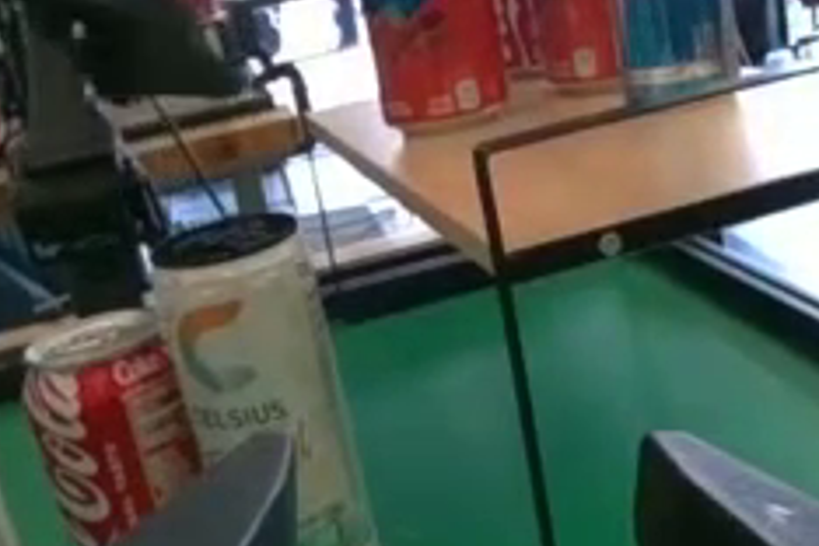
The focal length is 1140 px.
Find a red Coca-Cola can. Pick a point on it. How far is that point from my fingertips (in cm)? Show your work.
Where the fingertips would meet: at (502, 501), depth ≈ 10.9 cm
Red Coca-Cola can: at (106, 414), depth ≈ 42.9 cm
Ahead = object depth − fingertip depth = 42.9 − 10.9 = 32.0 cm
Right of the fingertips ≈ -11.8 cm
Down from the fingertips ≈ 2.2 cm
Distance = √(ahead² + right² + down²) = √(32.0² + (-11.8)² + 2.2²) = 34.2 cm
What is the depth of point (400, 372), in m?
0.714
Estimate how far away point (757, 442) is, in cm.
53.2
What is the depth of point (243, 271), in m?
0.410
